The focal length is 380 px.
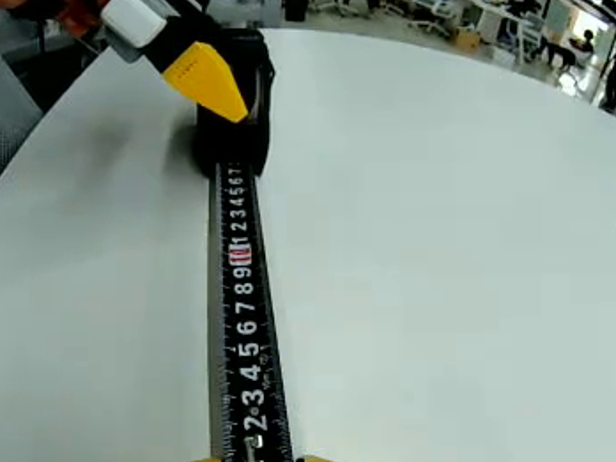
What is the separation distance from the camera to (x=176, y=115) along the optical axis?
11.40 inches

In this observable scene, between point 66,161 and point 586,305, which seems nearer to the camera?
point 586,305

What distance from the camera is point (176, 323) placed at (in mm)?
154

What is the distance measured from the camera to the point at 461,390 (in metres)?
0.150

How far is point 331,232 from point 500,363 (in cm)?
11.5

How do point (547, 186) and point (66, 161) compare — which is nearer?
point (66, 161)

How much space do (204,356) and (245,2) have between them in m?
1.090

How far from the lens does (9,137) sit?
0.257 m

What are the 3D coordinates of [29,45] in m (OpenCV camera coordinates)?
(-0.766, -0.571, 0.758)

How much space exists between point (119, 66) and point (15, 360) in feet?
1.244

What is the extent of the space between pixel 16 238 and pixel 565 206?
42.4cm

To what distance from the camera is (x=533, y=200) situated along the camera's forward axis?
27.6cm

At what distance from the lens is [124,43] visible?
17.9 centimetres

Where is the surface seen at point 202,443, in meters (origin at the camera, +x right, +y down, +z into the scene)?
(-0.038, 0.079, 0.119)

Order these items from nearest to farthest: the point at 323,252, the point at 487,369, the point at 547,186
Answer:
the point at 487,369, the point at 323,252, the point at 547,186

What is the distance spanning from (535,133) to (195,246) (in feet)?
1.369

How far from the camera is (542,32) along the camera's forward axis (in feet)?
11.778

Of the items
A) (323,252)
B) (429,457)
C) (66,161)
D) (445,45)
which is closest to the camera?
(429,457)

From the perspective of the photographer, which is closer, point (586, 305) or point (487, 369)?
point (487, 369)

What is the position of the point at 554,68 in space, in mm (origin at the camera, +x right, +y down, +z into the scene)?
(3243, -2187, 3770)

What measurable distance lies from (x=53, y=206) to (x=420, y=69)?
45.5cm

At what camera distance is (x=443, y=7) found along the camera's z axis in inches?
147.86

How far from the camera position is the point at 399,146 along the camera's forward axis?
28.9 cm
